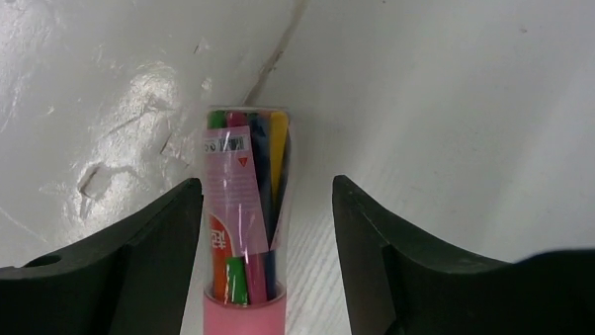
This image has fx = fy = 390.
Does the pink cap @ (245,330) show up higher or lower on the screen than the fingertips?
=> lower
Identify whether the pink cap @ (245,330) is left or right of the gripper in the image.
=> left
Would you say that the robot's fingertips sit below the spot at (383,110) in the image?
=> yes
